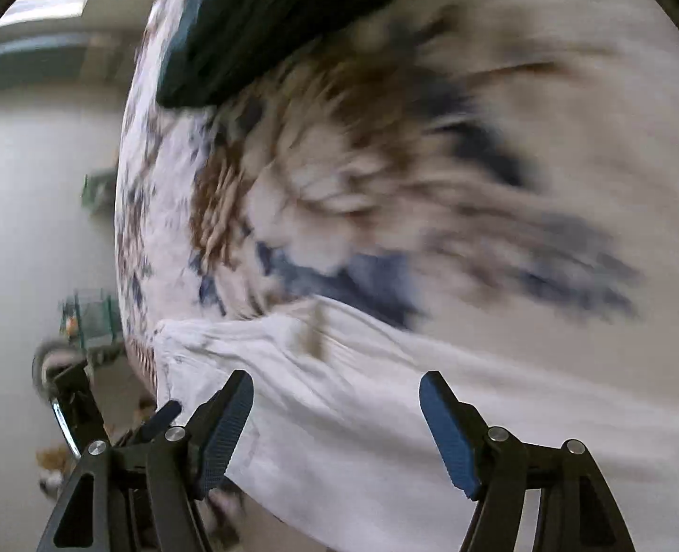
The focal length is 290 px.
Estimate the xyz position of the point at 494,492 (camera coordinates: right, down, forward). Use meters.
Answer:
(0.037, 0.050, 0.047)

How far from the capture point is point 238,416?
9.2cm

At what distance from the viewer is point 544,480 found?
54 millimetres

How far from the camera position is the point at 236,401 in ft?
0.299

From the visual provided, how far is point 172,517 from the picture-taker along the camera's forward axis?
38 millimetres

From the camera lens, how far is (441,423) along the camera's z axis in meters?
0.086

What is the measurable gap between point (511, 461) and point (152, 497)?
90 mm

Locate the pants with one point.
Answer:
(385, 402)

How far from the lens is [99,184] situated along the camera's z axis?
1078 millimetres

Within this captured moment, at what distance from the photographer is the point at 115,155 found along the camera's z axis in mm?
1332

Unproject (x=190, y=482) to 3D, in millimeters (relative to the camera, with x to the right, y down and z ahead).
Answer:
(-38, 52, 54)

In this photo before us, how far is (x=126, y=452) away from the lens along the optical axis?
0.199 feet
